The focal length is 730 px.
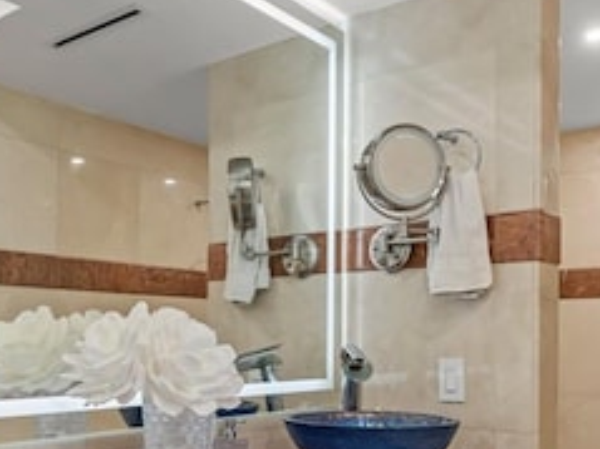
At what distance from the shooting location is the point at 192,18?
206 cm

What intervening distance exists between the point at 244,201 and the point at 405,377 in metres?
0.71

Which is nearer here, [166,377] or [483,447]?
[166,377]

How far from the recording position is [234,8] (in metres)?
2.14

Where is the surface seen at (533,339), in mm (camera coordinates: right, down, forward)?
(615, 318, 1971)

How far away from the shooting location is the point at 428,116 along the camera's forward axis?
224cm

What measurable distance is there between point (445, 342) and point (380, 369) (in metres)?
0.23

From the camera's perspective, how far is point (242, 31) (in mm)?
2187

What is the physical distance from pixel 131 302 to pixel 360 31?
4.07ft

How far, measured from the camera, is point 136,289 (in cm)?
169

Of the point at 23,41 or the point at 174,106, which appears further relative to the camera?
the point at 174,106

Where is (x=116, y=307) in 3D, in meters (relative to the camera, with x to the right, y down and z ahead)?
(-0.41, 0.19, 1.60)

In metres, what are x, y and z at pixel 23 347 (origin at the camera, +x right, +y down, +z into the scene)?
(-0.55, 0.25, 1.39)

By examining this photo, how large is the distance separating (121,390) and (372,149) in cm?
126

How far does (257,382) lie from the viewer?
2027 millimetres

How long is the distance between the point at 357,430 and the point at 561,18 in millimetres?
1535

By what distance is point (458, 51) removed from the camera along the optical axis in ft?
7.28

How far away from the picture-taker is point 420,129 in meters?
2.21

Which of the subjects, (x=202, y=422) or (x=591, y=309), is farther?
(x=591, y=309)

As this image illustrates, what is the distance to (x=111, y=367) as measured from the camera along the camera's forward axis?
1242mm

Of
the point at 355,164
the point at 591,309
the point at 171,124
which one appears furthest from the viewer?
the point at 591,309

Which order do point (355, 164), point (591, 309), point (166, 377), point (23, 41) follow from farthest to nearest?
1. point (591, 309)
2. point (355, 164)
3. point (23, 41)
4. point (166, 377)

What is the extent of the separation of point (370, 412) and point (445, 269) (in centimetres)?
47
